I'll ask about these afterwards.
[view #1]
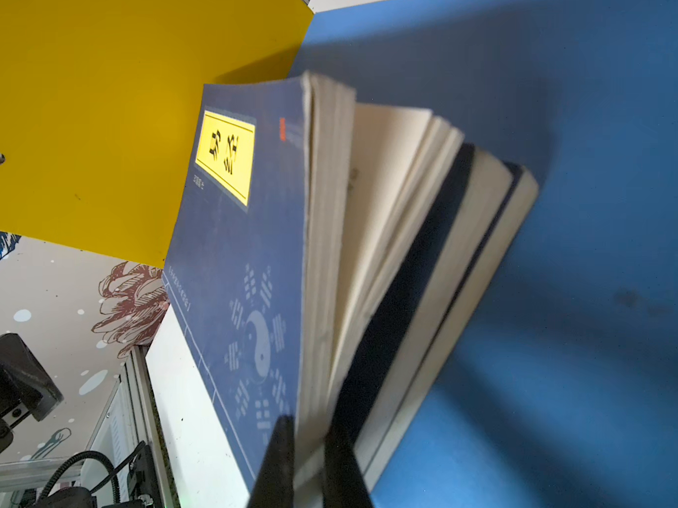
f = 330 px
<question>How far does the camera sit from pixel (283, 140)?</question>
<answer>10.6 centimeters.</answer>
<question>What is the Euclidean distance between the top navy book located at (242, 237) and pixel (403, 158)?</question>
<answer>7.9 centimeters.</answer>
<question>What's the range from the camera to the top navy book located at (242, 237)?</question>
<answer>13.2 centimeters.</answer>
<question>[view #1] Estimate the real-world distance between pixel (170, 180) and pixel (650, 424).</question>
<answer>23.7 centimeters.</answer>
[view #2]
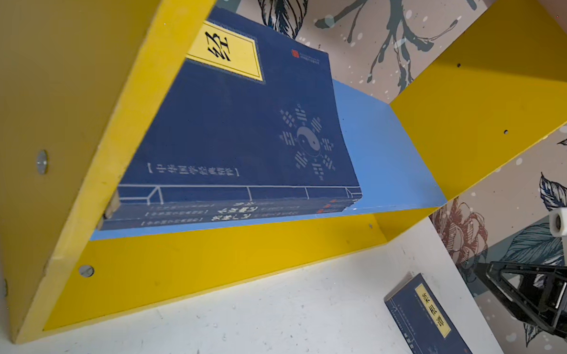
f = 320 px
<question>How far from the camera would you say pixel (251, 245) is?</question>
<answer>38.2 centimeters.</answer>
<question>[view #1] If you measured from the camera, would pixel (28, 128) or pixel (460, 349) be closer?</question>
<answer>Pixel (460, 349).</answer>
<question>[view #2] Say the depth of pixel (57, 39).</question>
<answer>15.4 centimeters.</answer>
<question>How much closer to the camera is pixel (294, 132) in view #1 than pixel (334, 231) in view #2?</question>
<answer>39.3 centimeters.</answer>
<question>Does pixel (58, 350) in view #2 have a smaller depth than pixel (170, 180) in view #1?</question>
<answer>No.</answer>
